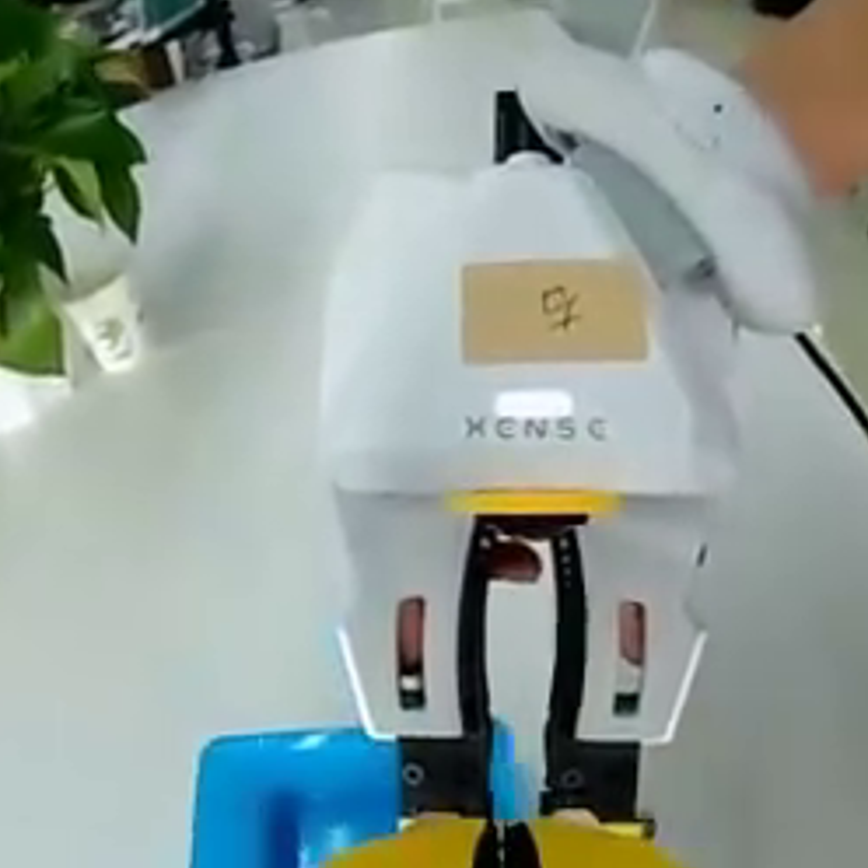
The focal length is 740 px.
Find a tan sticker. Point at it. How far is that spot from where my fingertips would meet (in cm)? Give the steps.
Where the fingertips would meet: at (519, 832), depth ≈ 11.6 cm
Tan sticker: at (530, 309), depth ≈ 9.7 cm
Ahead = object depth − fingertip depth = 9.7 − 11.6 = -1.9 cm
Right of the fingertips ≈ 0.1 cm
Down from the fingertips ≈ -8.2 cm
Straight-line distance = √(ahead² + right² + down²) = √((-1.9)² + 0.1² + (-8.2)²) = 8.4 cm
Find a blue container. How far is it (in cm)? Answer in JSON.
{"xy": [288, 799], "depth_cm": 28.8}
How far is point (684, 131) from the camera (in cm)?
9.3
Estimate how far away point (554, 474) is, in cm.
10.0
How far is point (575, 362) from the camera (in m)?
0.10
